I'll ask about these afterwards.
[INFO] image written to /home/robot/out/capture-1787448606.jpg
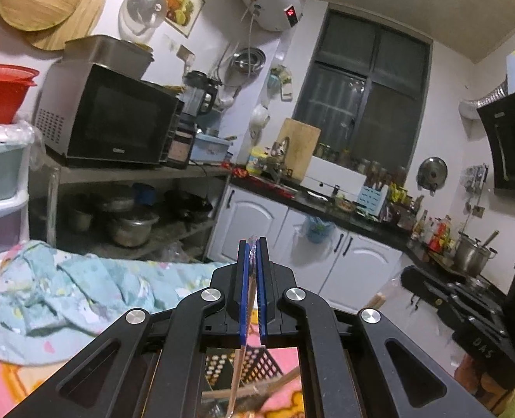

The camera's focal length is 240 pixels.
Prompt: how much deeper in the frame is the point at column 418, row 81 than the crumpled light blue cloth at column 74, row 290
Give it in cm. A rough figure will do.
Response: Around 129 centimeters, I think.

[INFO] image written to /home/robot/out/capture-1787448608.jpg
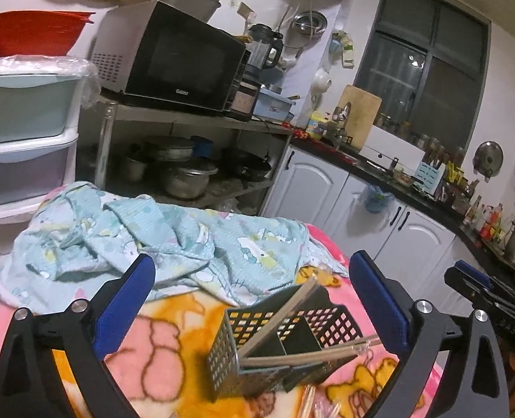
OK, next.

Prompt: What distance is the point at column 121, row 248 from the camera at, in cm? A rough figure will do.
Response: Maybe 35 centimeters.

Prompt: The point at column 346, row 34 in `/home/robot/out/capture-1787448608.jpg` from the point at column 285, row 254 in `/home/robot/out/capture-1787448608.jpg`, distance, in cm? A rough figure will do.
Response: roughly 183 centimeters

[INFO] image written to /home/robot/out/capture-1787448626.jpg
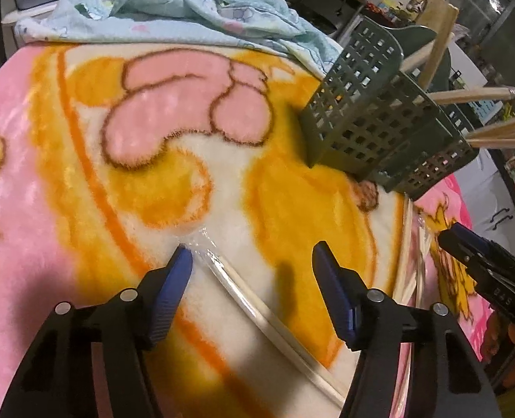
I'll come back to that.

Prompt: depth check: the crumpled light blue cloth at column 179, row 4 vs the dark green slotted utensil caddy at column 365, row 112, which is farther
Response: Looks like the crumpled light blue cloth.

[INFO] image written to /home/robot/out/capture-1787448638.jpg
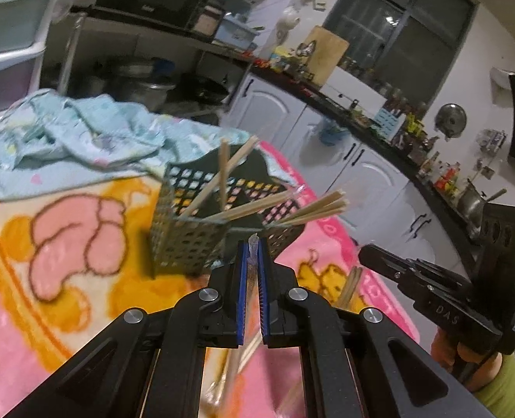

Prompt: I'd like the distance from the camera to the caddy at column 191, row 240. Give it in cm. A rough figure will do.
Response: It's 24 centimeters away.

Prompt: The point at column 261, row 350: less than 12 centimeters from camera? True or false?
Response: False.

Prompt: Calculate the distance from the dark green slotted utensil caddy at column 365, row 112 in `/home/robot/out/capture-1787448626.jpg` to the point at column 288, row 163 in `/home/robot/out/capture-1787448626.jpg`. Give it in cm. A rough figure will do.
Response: Approximately 7 centimeters.

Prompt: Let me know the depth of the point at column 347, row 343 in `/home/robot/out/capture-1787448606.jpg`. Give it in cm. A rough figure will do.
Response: Roughly 7 centimeters.

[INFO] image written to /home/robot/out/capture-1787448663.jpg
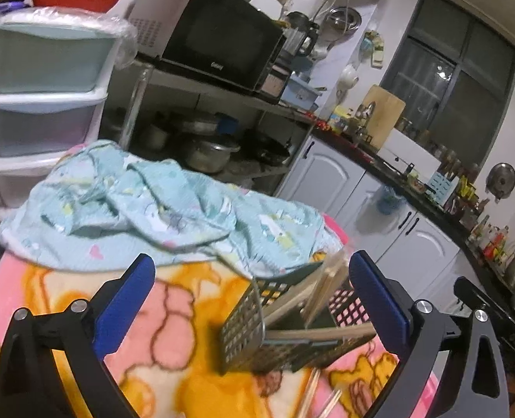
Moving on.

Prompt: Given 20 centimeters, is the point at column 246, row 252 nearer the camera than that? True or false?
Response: False.

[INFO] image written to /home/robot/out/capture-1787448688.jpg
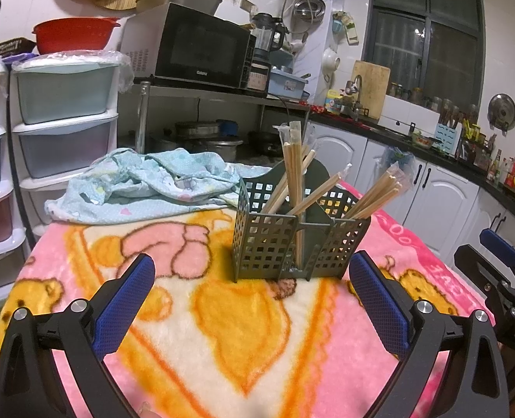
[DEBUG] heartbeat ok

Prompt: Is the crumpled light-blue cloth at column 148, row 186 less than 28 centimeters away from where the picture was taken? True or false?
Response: False.

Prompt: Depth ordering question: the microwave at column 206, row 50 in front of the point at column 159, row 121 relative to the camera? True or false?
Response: True.

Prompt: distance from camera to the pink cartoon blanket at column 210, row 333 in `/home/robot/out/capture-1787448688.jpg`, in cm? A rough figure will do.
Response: It's roughly 23 centimeters from the lens.

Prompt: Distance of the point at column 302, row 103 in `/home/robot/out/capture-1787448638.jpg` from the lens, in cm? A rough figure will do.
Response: I'd estimate 132 centimeters.

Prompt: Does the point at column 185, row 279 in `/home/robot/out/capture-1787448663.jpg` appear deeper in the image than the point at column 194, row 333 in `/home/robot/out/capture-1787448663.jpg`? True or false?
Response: True.

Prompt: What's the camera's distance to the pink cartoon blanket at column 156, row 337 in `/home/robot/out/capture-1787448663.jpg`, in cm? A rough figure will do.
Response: I'd estimate 24 centimeters.

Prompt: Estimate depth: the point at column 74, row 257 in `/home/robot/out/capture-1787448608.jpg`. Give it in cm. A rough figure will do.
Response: Estimated at 29 centimeters.

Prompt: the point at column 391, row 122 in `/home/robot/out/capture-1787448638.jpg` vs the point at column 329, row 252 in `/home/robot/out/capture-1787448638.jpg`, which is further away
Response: My answer is the point at column 391, row 122 in `/home/robot/out/capture-1787448638.jpg`.

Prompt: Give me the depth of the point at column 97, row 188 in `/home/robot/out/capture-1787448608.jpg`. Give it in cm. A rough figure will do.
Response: That's 49 centimeters.

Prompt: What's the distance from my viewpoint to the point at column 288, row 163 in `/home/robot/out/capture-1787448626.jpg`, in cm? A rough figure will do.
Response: It's about 18 centimeters away.

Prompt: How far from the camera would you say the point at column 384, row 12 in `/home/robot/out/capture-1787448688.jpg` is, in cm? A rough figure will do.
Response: The camera is 140 centimeters from the point at column 384, row 12 in `/home/robot/out/capture-1787448688.jpg`.

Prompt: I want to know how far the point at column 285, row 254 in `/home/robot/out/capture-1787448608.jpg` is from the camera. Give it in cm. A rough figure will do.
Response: About 54 centimeters.

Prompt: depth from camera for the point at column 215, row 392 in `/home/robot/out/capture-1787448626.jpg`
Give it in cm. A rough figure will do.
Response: The camera is 9 centimeters from the point at column 215, row 392 in `/home/robot/out/capture-1787448626.jpg`.

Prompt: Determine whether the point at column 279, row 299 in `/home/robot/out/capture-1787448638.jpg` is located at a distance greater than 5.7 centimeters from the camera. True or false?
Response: True.

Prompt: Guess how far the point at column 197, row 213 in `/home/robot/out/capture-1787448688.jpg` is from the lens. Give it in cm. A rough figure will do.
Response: It's 44 centimeters away.

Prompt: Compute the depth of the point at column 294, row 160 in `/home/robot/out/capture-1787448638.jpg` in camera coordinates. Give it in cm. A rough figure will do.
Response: I'd estimate 150 centimeters.

